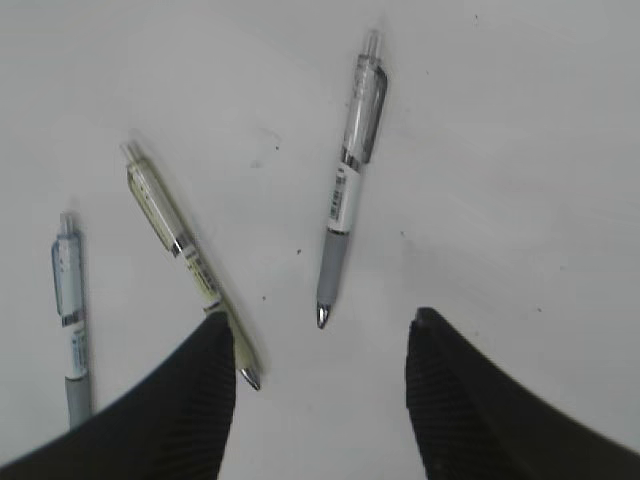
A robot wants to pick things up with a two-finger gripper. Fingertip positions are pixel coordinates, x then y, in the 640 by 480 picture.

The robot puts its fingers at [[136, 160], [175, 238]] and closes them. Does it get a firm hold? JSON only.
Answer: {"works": false, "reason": "too_narrow"}

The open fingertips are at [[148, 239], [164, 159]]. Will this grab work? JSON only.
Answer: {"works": false, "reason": "slips"}

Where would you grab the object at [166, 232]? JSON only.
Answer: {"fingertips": [[146, 244], [201, 216]]}

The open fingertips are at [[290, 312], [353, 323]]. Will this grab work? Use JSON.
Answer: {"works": false, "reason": "slips"}

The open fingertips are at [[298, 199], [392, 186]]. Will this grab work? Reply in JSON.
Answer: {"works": true}

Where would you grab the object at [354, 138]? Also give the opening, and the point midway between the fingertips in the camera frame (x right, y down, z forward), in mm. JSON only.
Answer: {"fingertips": [[311, 194], [378, 208]], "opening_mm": 35, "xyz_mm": [12, -10, 248]}

